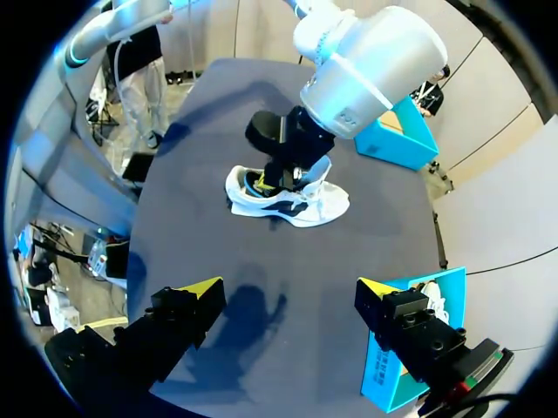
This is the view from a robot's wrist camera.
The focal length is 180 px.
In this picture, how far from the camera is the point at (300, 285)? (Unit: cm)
40.0 centimetres
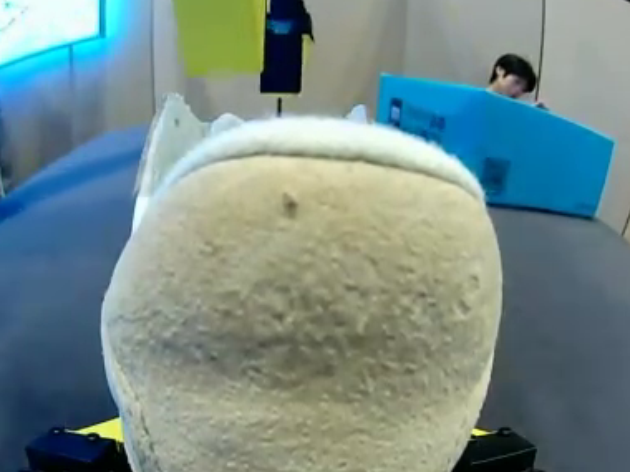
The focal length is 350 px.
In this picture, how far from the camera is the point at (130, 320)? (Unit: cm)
4.8 centimetres
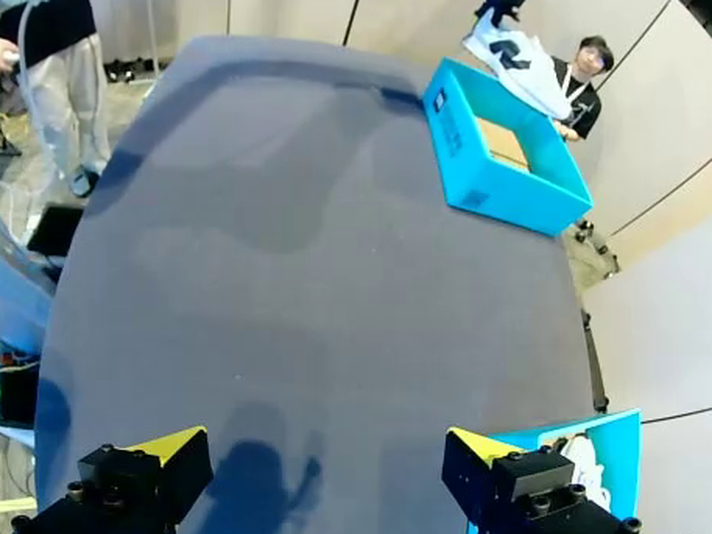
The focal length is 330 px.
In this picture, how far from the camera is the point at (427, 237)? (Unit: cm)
55.2 centimetres
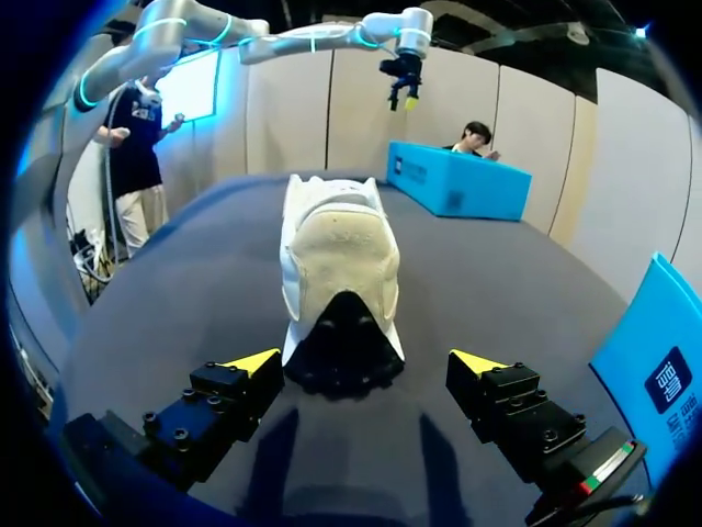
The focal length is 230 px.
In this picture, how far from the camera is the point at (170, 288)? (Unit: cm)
21.8 centimetres
